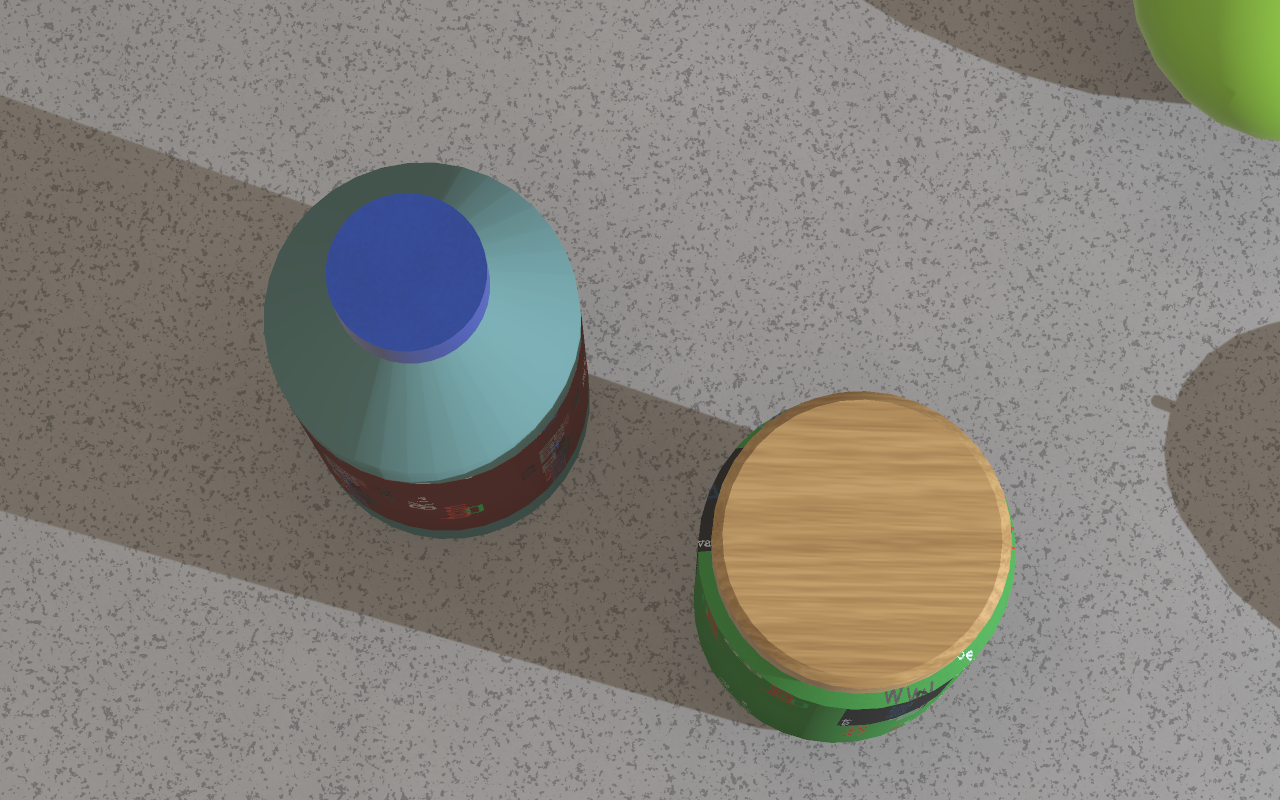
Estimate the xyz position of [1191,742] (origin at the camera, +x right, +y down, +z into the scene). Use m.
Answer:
(0.122, 0.076, 0.816)

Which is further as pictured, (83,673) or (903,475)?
(83,673)

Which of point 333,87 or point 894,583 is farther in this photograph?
point 333,87

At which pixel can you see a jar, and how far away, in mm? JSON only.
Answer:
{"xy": [850, 565], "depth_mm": 704}

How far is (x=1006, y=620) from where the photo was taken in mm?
820

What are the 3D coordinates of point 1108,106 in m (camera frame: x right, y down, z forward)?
(0.107, -0.067, 0.839)

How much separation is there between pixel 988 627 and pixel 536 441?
98 millimetres

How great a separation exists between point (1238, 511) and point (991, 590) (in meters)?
0.139

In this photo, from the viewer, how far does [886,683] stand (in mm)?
701

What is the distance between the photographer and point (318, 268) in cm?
71.1

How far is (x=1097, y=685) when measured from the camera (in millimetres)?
818

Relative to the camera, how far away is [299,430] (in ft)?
2.716

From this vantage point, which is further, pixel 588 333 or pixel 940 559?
pixel 588 333

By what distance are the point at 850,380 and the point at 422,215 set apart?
171 mm

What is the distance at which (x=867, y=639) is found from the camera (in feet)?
2.301

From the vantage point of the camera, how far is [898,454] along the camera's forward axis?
707mm

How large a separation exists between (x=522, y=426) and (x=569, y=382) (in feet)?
0.059

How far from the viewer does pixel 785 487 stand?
2.317ft
